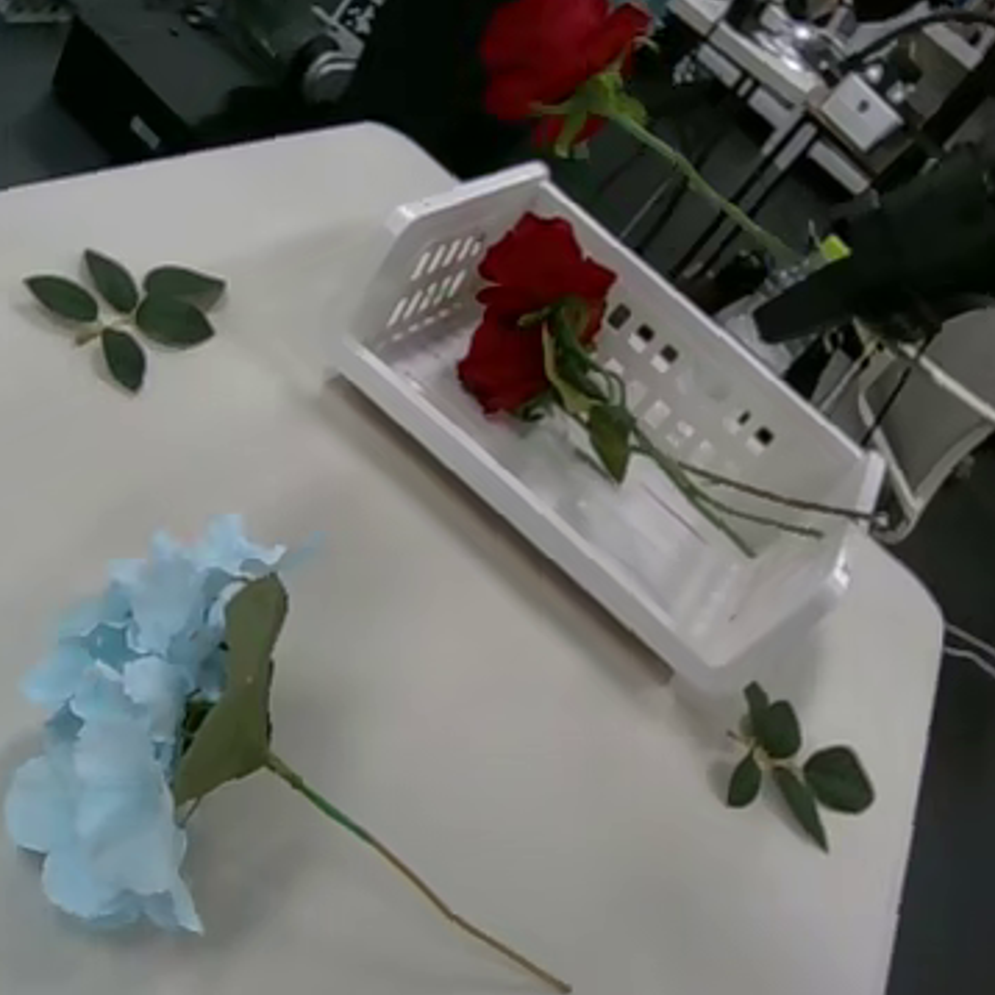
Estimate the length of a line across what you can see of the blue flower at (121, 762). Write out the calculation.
Real size ≈ 15.2 cm
Edges: (86, 921), (172, 539)
Apparent size = sqrt((172 - 86)^2 + (921 - 539)^2) = 392 px
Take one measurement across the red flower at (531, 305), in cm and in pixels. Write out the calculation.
Real size ≈ 12.1 cm
Edges: (460, 377), (582, 255)
Apparent size = sqrt((582 - 460)^2 + (377 - 255)^2) = 173 px
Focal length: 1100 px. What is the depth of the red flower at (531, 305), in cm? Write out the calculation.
Depth = focal length * real size / apparent size = 1100 * 12.1 / 173 = 76.9 cm
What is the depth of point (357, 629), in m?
0.601
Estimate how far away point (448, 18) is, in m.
1.306
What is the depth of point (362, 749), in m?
0.548
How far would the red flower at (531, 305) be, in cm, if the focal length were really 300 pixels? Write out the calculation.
Depth = focal length * real size / apparent size = 300 * 12.1 / 173 = 21.0 cm
